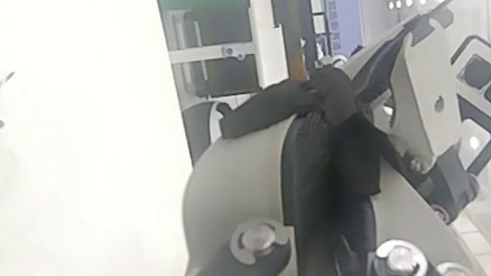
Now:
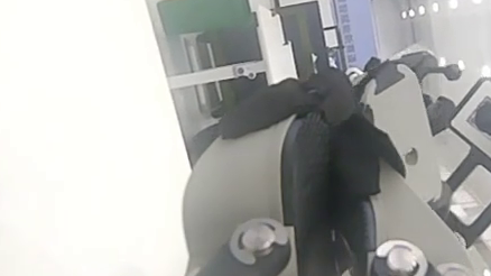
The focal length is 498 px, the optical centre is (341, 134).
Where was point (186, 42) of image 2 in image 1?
[174, 18]
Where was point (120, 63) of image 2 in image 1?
[127, 34]
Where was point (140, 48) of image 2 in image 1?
[145, 21]
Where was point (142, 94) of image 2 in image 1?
[146, 67]
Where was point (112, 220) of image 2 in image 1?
[117, 190]
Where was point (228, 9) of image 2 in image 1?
out of view
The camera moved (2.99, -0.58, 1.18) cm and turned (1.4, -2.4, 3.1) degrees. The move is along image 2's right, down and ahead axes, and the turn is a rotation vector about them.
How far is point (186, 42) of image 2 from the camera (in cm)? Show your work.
Match in image 1: (174, 18)
Lens distortion: small
Corrected for the turn = (174, 18) rotated by (-1.4, 2.4, -3.1) degrees = (192, 41)
Shift in x = 192 - 186 = 6 px, too small to triangulate
Estimated depth ≈ 261.4 cm
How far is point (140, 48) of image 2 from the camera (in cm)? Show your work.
Match in image 1: (145, 21)
Lens distortion: small
Corrected for the turn = (145, 21) rotated by (-1.4, 2.4, -3.1) degrees = (164, 45)
Shift in x = 164 - 140 = 24 px
Pixels from centre = 164 - 341 = -177 px
Depth = (focal length * move right - pixels from centre * move ahead) / shift = (498 * 2.99 - (-177) * 1.18) / 24 = (1489.02 - (-208.86)) / 24 = 1697.88 / 24 = 70.7 cm
